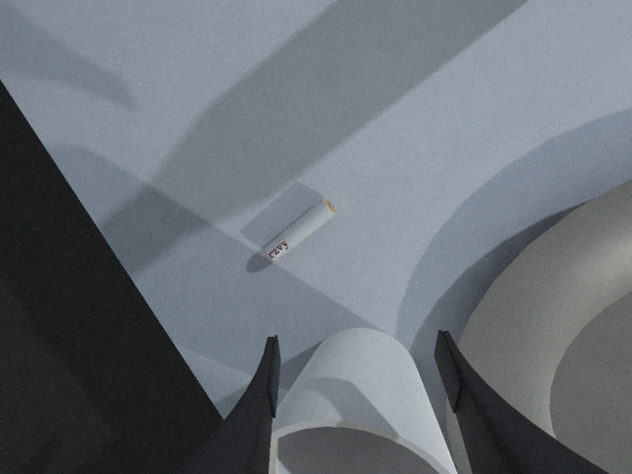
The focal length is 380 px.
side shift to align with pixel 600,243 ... Right: 12 cm.
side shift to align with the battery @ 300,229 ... Left: 2 cm.
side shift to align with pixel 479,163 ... Right: 7 cm.
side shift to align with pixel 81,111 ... Left: 15 cm.
